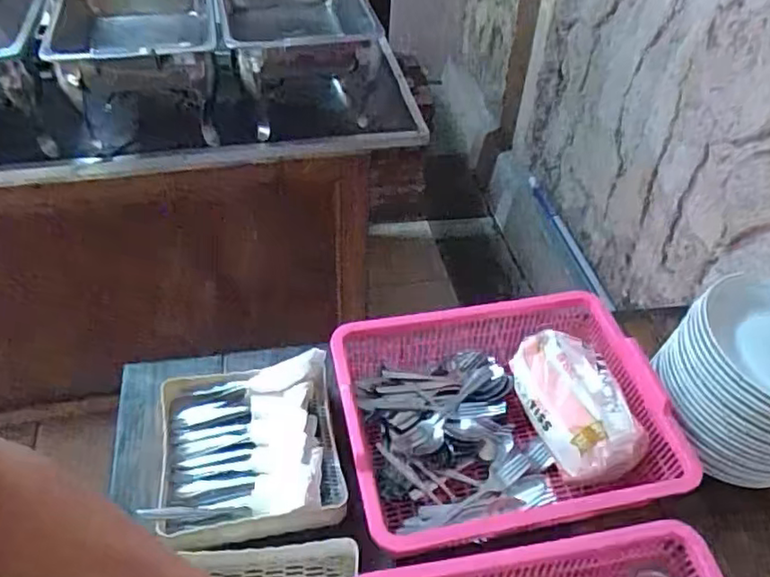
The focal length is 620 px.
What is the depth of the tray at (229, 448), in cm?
76.5
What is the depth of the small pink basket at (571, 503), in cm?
79.4
